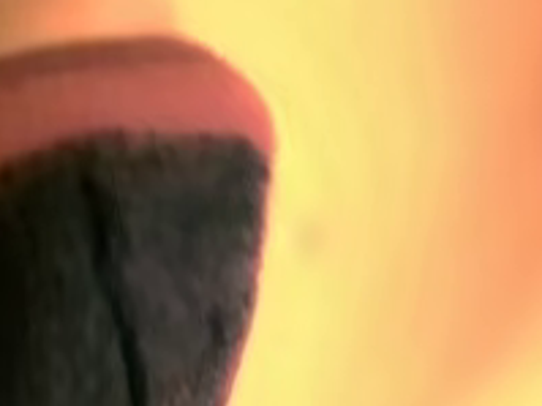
Of the sponge at [31, 347] and the spot at [379, 80], the camera is closer to the sponge at [31, 347].
When the spot at [339, 72] and the spot at [486, 363] are compared by camera distance, the farther is the spot at [486, 363].
The sponge at [31, 347] and the spot at [358, 347] are 5.0 centimetres apart.
The actual distance between the spot at [486, 363] and the spot at [211, 9] is close to 6.4 centimetres.
From the viewpoint of this photo, the spot at [20, 197] is 8.1 centimetres away.
The z-distance from the camera to the spot at [211, 9] is 9.6 centimetres.
